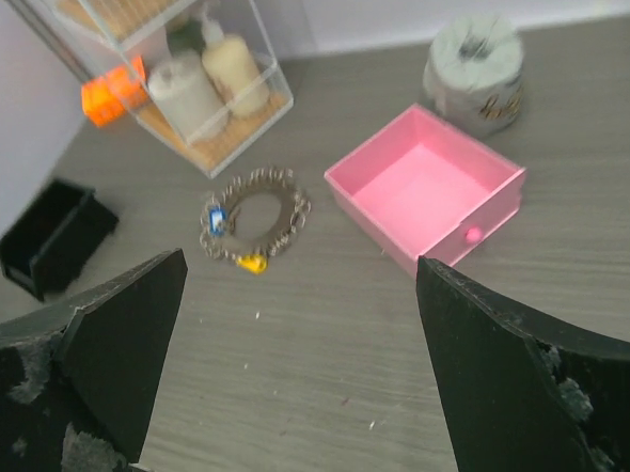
**Along the gripper's forward direction, how far do the fingertips have left to the pink box near 424,188 (mm)? Number only.**
289

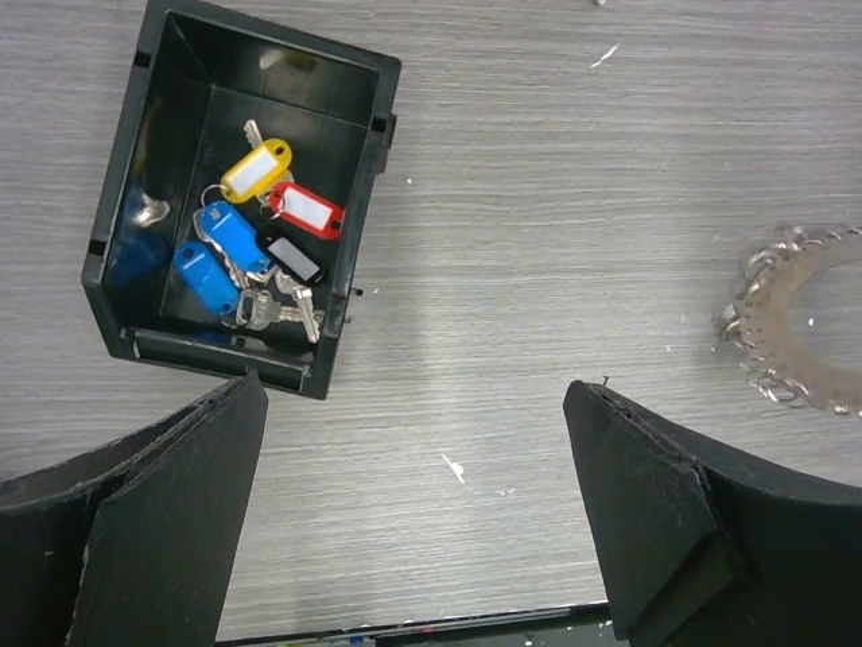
**Along the gripper's forward direction, how far do the fingertips have left to the black bin near 213,68 (mm)? Number only.**
215

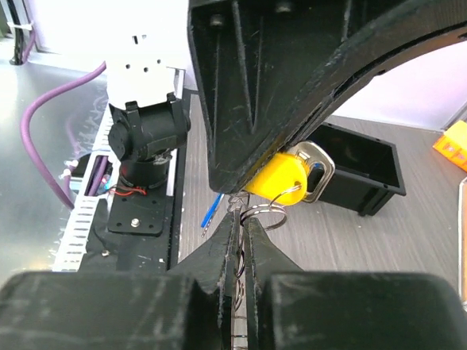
**Along the gripper's forward direction, how far do the fingertips have left to the black bin near 366,179 (mm)? Number only.**
224

